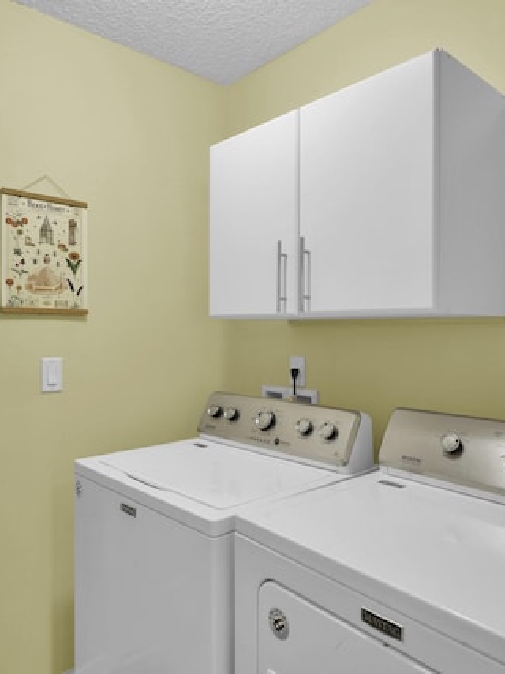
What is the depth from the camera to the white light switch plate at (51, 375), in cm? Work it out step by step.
Edges: (51, 357), (51, 393)
Real size parallel to the image plane ≈ 13.0 cm
Size in the image = 393 - 357 = 36 px
Focal length ≈ 520 px
Distance = focal length * real size / size in the image = 520 * 13.0 / 36 = 187.8 cm
